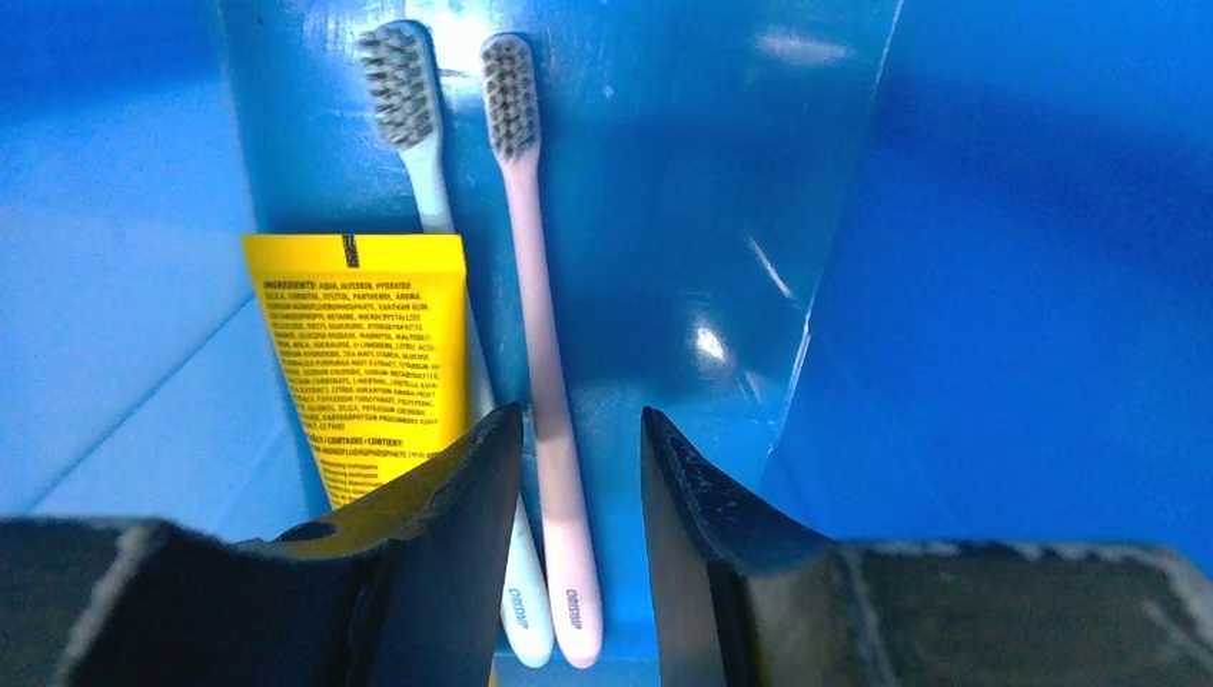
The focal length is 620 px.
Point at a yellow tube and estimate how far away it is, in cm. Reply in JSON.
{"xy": [359, 294], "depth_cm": 12.7}
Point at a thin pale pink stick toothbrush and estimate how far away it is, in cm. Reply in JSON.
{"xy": [511, 103], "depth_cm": 11.5}
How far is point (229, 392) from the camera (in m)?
0.125
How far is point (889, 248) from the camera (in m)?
0.118
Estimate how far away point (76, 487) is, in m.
0.089
